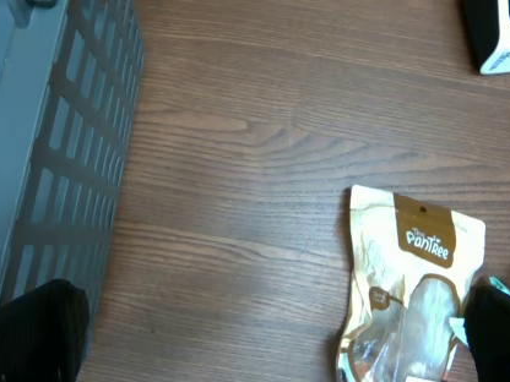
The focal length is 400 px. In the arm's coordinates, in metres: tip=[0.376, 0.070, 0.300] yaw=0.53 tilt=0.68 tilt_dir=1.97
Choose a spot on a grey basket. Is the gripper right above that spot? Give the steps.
Grey basket: pixel (43, 65)
Where the gripper would land: (239, 264)
Gap right in the picture ~ -0.086 m
Gap up in the picture ~ 0.084 m
Picture right, in the arm's axes = (cos(yaw), sin(yaw)) = (cos(0.53), sin(0.53)) = (0.863, 0.506)
Picture up, in the arm's axes = (-sin(yaw), cos(yaw)) = (-0.506, 0.863)
Move = gap right * picture right + gap up * picture up = -0.086 * (0.863, 0.506) + 0.084 * (-0.506, 0.863) = (-0.117, 0.029) m
Target = tip + move = (0.376, 0.070) + (-0.117, 0.029) = (0.259, 0.099) m
Length of the move = sqrt((-0.117)**2 + 0.029**2) = 0.121 m
Lined up (within 0.02 m)? 0.121 >= 0.02, so no
